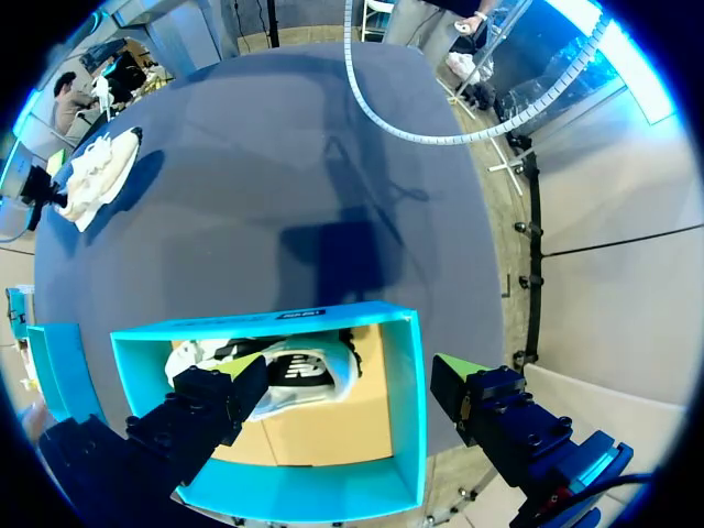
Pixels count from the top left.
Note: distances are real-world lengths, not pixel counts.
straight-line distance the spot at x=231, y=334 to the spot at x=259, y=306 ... 143 mm.
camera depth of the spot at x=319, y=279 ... 337 mm.
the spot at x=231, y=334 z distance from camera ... 185 mm.
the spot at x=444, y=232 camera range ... 362 mm.
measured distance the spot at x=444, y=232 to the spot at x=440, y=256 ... 43 mm.
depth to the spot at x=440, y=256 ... 358 mm.
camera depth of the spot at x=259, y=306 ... 325 mm.
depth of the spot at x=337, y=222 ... 346 mm.
